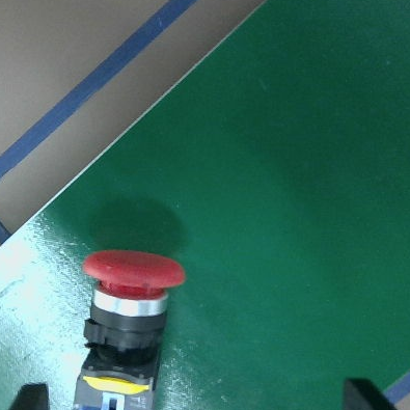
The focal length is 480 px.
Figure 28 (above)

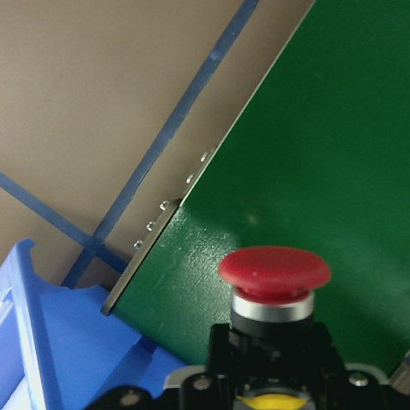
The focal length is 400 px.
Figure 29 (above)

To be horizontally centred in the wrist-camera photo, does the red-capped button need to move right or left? left
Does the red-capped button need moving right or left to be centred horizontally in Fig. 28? right
